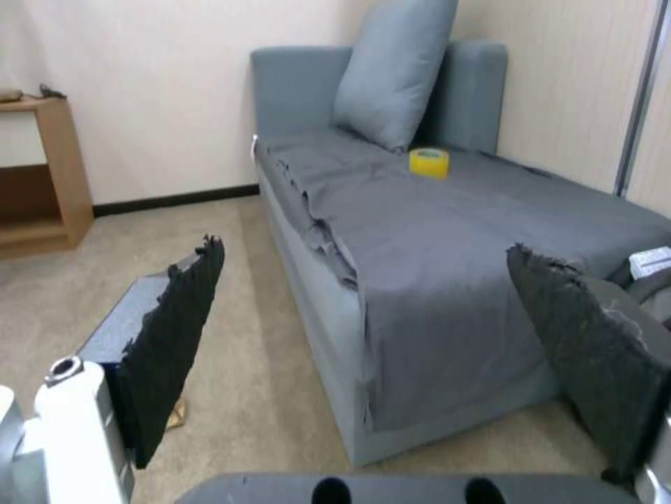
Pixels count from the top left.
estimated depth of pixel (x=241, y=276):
1.25 metres
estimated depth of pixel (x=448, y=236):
0.67 metres
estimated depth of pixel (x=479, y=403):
0.69 metres
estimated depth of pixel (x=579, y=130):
0.94 metres
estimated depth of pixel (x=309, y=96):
1.71 metres
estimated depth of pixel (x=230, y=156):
1.84 metres
